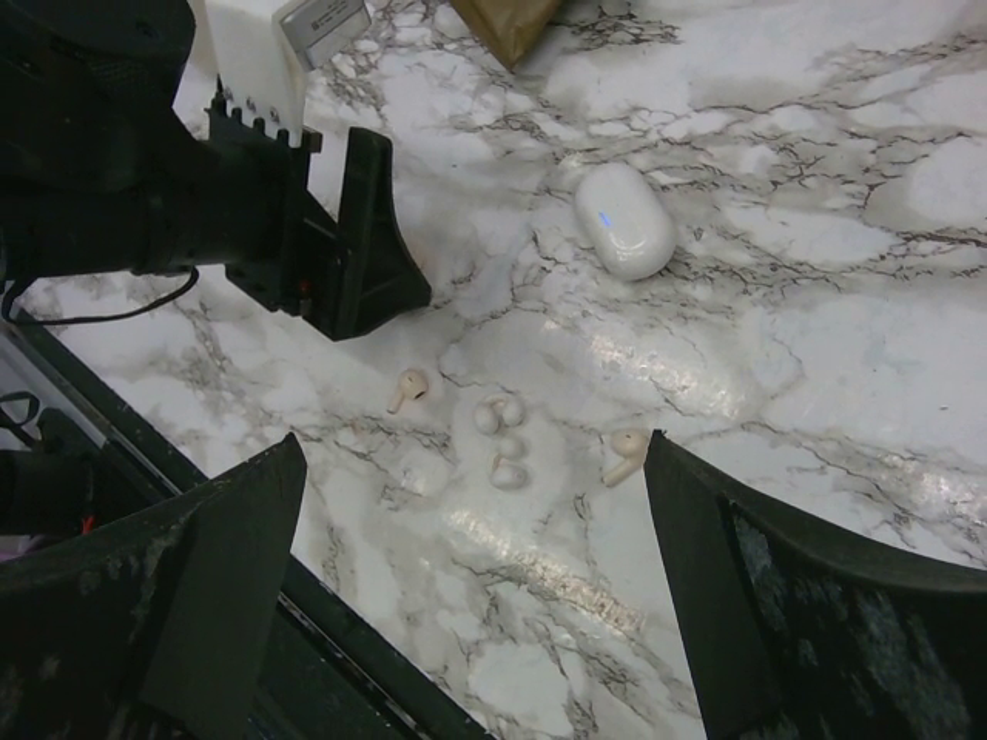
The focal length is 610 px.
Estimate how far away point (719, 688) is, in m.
0.102
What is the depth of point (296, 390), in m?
0.411
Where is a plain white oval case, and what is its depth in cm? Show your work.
Pixel: (625, 219)
Edges: (591, 239), (659, 202)
Apparent span = sqrt((659 - 591)**2 + (239 - 202)**2) = 77 px
Actual span ~ 3.8 cm
Depth = focal length * actual span / apparent span = 610 * 3.8 / 77 = 30.1 cm
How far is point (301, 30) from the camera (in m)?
0.244
